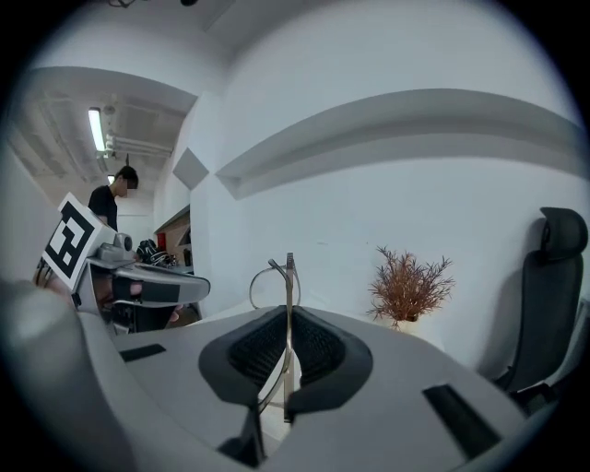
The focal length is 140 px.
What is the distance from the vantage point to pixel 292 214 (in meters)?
0.62

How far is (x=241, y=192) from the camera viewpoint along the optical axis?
823mm

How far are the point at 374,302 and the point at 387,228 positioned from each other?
0.894 feet

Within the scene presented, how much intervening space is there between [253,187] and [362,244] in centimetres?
64.0

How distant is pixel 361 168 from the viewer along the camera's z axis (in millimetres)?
440

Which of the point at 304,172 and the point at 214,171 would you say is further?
the point at 214,171

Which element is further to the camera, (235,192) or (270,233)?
(235,192)

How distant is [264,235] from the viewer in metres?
0.72

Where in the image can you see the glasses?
(278,277)

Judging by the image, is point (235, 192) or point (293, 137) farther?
point (235, 192)

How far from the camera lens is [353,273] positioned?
0.48 m

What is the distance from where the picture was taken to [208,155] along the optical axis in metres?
0.69

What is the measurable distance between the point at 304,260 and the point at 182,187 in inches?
63.96

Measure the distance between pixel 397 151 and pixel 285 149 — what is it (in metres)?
0.46

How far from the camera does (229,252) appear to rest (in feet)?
2.66

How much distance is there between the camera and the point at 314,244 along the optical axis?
1.860 feet

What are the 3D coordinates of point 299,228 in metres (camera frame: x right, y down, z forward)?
(0.025, -0.039, 0.604)

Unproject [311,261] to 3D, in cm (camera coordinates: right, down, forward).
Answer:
(7.5, 10.3, 58.0)
